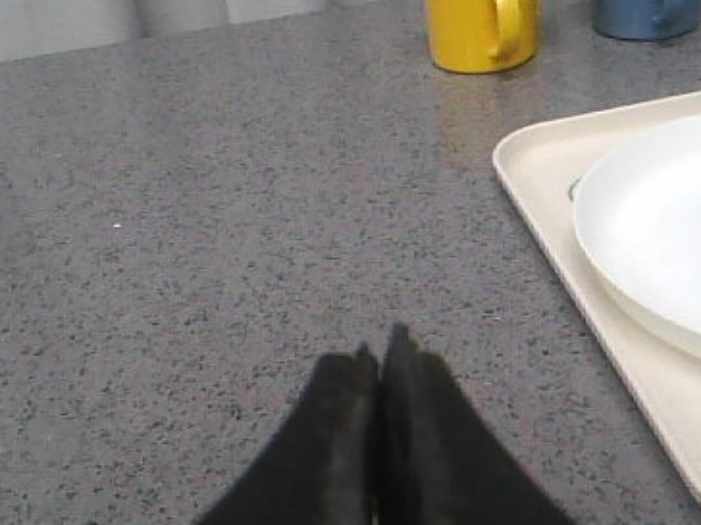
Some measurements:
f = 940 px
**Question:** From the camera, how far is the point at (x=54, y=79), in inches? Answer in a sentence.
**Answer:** The point at (x=54, y=79) appears at a camera distance of 26.4 inches.

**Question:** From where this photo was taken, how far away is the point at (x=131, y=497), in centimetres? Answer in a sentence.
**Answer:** The point at (x=131, y=497) is at a depth of 31.7 centimetres.

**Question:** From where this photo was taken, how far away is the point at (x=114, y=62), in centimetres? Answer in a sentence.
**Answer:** The distance between the lens and the point at (x=114, y=62) is 68.5 centimetres.

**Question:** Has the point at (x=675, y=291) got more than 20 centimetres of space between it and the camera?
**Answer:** Yes

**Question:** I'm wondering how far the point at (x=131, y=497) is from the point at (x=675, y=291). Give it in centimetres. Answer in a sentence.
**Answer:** Between the point at (x=675, y=291) and the point at (x=131, y=497), the distance is 21.2 centimetres.

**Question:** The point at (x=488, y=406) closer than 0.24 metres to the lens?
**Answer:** No

